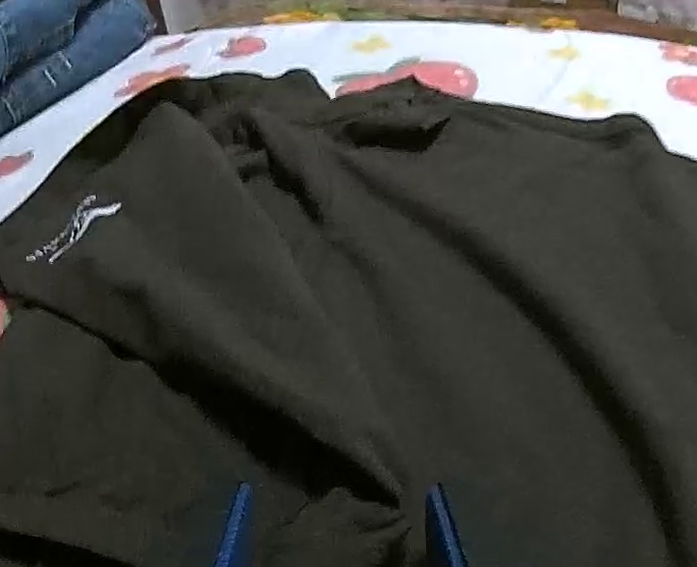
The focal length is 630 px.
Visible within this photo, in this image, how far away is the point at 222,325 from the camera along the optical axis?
195 mm

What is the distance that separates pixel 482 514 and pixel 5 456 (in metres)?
0.14

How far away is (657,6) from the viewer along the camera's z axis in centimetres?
170.3

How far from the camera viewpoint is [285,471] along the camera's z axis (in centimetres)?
16.4

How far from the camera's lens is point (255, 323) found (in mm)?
195

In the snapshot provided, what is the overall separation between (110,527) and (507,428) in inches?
4.16

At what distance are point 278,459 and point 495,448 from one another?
56mm

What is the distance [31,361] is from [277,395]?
0.10 meters

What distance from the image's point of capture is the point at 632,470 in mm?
155

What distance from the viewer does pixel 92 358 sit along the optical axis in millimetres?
207

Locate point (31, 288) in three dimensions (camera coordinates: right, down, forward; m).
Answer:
(-0.120, 0.000, 0.234)

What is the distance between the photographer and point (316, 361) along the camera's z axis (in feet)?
0.60

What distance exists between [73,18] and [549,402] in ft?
1.47

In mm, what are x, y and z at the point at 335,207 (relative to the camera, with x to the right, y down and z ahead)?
(-5, -28, 245)

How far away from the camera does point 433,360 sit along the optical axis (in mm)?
188

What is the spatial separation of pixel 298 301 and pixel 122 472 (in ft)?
0.23

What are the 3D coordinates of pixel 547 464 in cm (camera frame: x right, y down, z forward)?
(5.1, 4.5, 15.9)

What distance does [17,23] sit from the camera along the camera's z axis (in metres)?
0.40
